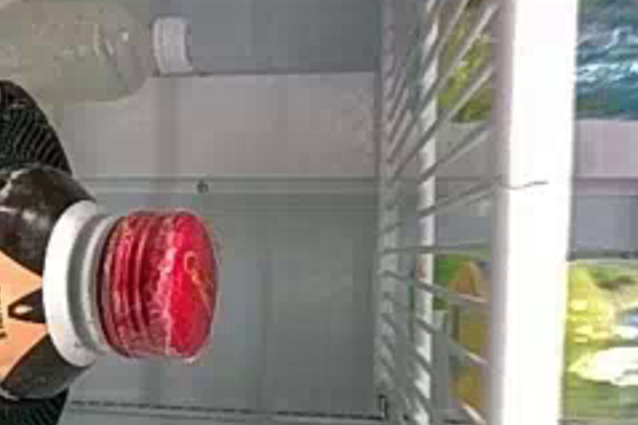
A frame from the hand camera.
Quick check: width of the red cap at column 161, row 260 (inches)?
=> Close to 1.2 inches.
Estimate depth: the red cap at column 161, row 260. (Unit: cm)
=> Roughly 14.7 centimetres.
